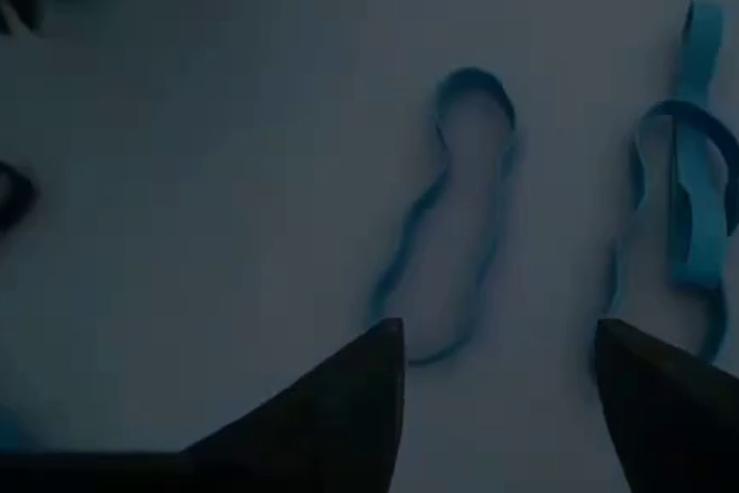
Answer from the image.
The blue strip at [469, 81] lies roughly twenty-one centimetres from the fingertips.
